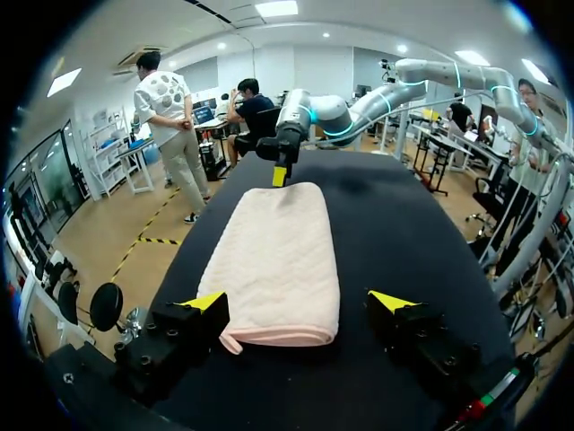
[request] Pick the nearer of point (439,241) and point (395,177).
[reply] Point (439,241)
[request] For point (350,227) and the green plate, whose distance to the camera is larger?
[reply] No green plate in view
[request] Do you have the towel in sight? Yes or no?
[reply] Yes
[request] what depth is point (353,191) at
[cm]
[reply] Approximately 50.5 cm
